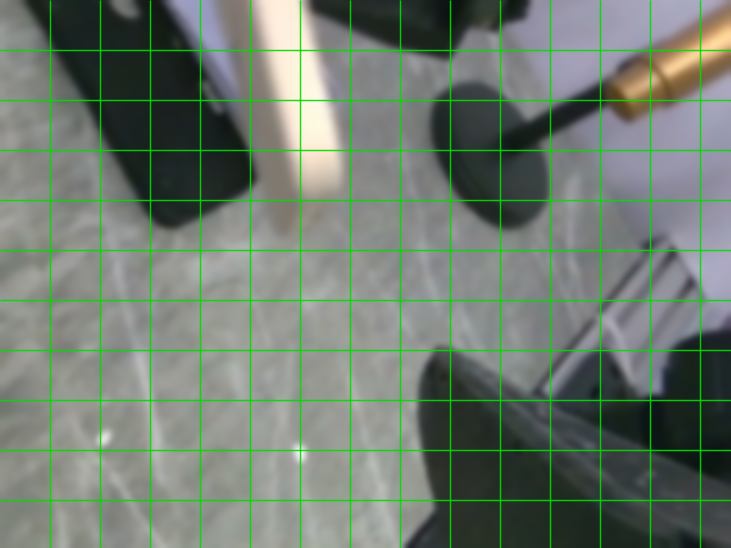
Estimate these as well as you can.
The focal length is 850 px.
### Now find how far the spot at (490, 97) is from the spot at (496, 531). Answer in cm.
About 54.4 centimeters.

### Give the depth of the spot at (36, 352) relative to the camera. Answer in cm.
The spot at (36, 352) sits about 33.1 centimeters away.

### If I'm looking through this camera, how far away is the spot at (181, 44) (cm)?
The spot at (181, 44) sits about 44.3 centimeters away.

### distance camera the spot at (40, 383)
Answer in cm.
It's about 32.9 centimeters away.

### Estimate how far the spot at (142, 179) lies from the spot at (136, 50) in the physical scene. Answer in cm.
The distance is about 7.8 centimeters.

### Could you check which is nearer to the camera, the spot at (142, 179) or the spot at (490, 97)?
The spot at (142, 179) is in front.

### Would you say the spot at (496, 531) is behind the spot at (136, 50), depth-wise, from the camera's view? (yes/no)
no

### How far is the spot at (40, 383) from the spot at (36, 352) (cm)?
It comes to 1.3 centimeters.

